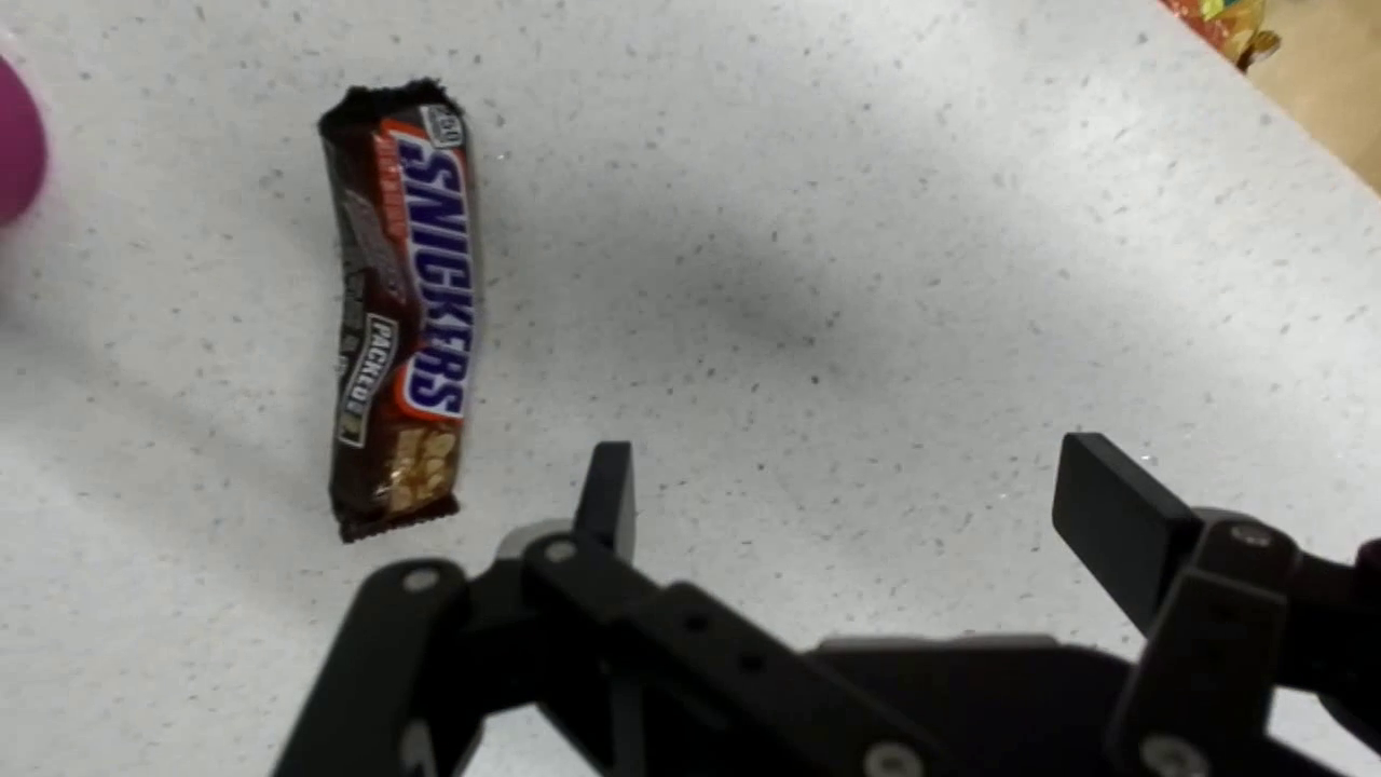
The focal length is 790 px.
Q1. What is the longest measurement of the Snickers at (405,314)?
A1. It measures roughly 12.0 centimetres.

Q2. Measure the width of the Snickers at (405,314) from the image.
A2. Looks like 3.9 centimetres.

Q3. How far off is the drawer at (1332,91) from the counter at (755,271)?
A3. My estimate is 29.2 centimetres.

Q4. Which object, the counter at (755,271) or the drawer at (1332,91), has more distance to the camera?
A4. The drawer sits farther back.

